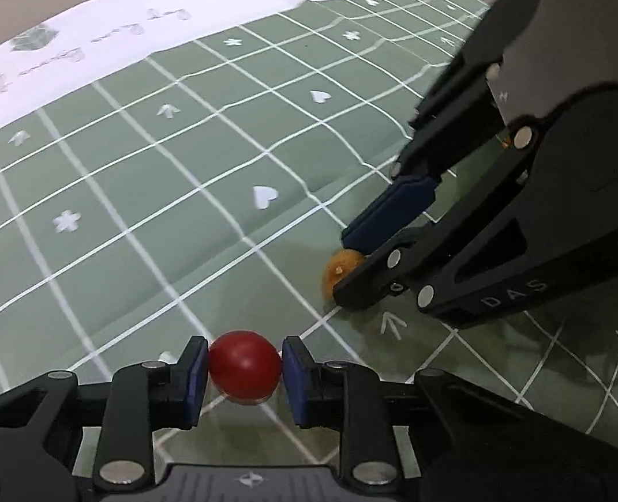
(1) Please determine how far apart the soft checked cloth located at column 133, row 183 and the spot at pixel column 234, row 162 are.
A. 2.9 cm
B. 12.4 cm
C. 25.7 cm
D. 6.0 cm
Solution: D. 6.0 cm
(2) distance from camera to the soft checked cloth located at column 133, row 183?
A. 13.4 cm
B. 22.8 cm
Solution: B. 22.8 cm
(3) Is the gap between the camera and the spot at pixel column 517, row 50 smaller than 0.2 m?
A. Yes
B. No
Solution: A. Yes
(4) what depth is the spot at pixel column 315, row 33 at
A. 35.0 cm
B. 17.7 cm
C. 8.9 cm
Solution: A. 35.0 cm
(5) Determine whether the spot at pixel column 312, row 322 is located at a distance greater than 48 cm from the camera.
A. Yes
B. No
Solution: B. No
